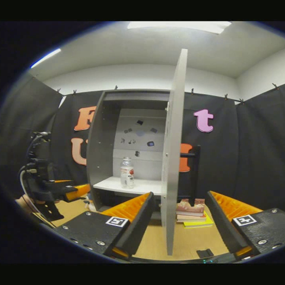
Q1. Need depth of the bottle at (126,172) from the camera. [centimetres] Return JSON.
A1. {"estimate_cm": 59.7}

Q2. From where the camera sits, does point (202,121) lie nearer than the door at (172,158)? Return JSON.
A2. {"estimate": false}

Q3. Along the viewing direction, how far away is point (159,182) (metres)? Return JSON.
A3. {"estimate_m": 0.794}

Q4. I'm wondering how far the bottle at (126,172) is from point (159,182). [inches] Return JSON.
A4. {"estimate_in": 12.0}

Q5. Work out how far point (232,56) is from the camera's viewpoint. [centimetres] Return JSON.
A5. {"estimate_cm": 112.5}

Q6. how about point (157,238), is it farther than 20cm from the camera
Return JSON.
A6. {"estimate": true}

